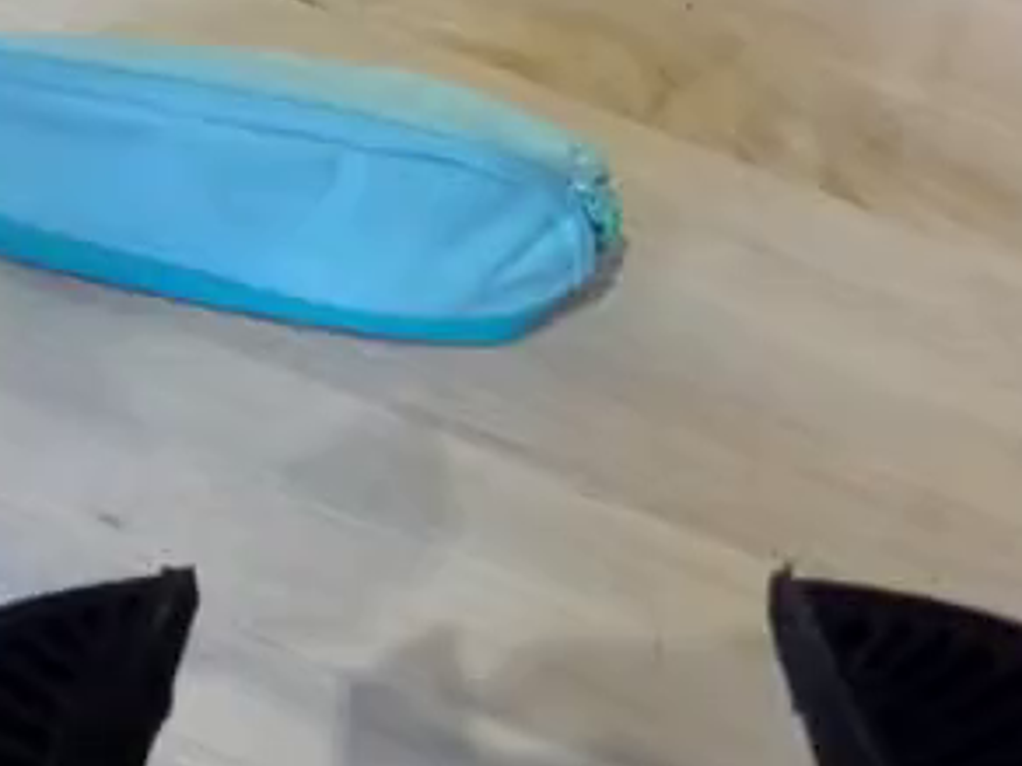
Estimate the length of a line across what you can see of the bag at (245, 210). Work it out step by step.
Real span ~ 9.0 cm
Edge pixels: (230, 308), (270, 56)
Span in the image = sqrt((270 - 230)**2 + (308 - 56)**2) = 255 px
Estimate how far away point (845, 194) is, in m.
0.481
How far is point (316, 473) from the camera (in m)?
0.470
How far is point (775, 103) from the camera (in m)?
0.485
